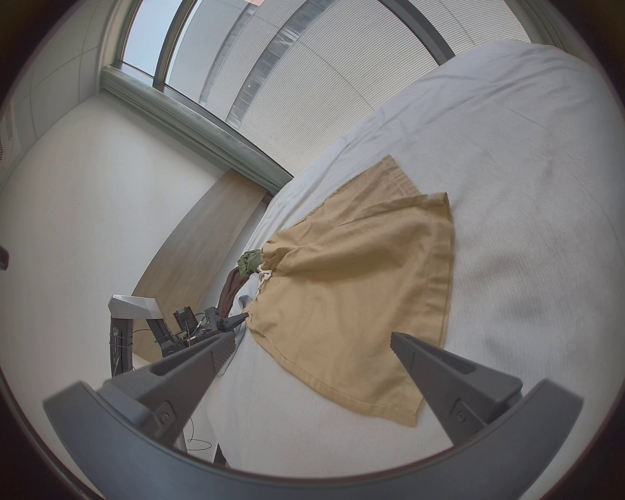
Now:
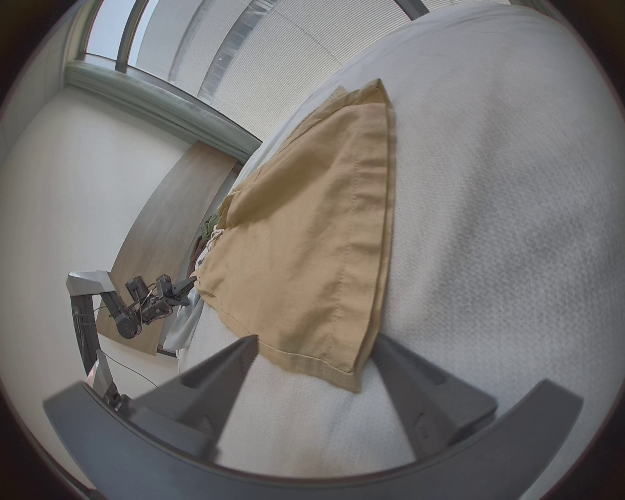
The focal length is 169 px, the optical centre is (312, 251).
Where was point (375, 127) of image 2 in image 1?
[442, 249]
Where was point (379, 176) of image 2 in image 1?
[442, 291]
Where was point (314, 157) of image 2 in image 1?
[386, 253]
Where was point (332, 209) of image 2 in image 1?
[408, 310]
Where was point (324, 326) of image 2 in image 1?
[397, 387]
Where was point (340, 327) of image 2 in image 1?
[409, 389]
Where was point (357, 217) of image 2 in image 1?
[425, 320]
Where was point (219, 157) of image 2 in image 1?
[250, 186]
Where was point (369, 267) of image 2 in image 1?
hidden
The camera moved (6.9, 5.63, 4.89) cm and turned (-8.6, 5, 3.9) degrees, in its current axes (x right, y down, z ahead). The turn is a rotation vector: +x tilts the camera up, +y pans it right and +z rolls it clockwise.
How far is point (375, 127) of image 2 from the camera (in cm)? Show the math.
In image 1: (442, 249)
Lens distortion: too large to triangulate
Estimated depth ≈ 10.2 cm
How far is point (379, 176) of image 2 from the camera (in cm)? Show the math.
In image 1: (442, 291)
Lens distortion: too large to triangulate
Estimated depth ≈ 9.6 cm
